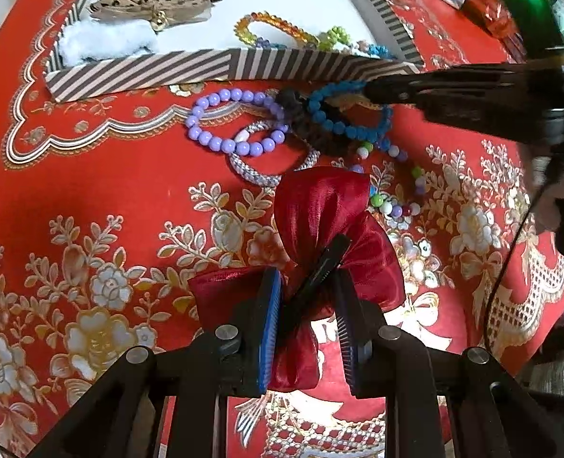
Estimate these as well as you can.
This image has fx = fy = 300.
- Looking at this photo, is the red organza bow hair clip near (333, 221) farther from the camera than the striped box near (141, 71)?
- No.
- Looking at this photo, is the point at (358, 439) farther from the camera than the point at (363, 337)?
- Yes.
- Looking at this photo, is the point at (191, 222) farther from the camera than the point at (158, 378)?
- Yes.
- Looking at this photo, is the point at (257, 147) farther from the camera than the point at (536, 100)?
- Yes.
